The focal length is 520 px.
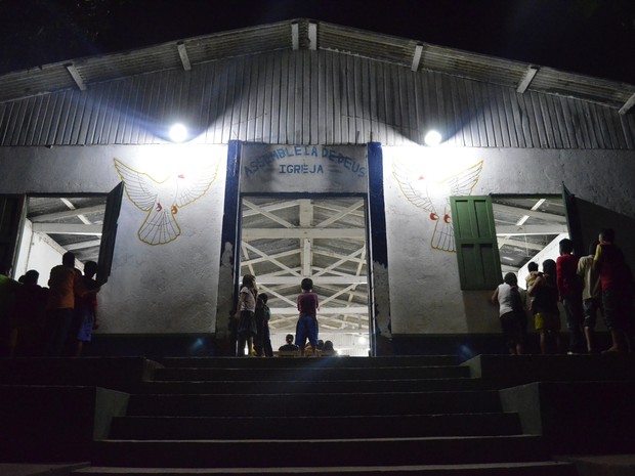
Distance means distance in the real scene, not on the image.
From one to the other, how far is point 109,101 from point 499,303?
22.7ft

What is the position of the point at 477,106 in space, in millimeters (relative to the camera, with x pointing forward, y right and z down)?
(8656, 2684, -2196)

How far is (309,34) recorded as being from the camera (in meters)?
8.62

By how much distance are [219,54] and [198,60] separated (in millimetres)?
385

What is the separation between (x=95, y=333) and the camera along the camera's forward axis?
7293 mm

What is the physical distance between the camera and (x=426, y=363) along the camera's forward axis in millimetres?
5574

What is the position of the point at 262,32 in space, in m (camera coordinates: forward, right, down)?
(8.51, -0.90, -3.39)

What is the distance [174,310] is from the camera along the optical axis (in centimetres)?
744

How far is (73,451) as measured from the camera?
147 inches

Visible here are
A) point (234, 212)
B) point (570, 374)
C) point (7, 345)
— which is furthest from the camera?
point (234, 212)

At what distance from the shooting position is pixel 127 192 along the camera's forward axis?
26.2 feet

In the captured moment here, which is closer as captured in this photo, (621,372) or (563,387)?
(563,387)

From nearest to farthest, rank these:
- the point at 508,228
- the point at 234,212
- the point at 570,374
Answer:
the point at 570,374, the point at 234,212, the point at 508,228

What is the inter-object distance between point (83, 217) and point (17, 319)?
4578 mm

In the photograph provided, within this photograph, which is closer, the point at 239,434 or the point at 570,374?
the point at 239,434

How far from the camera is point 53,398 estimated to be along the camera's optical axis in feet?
12.6

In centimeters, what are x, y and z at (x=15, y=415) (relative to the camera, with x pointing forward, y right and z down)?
(382, -223, 131)

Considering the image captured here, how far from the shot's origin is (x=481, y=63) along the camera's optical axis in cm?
849

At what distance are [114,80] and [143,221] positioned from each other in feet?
8.81

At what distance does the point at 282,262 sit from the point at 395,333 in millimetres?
8323

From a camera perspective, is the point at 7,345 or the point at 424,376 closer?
the point at 424,376

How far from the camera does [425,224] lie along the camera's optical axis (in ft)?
26.1

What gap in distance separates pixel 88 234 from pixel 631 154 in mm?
10626
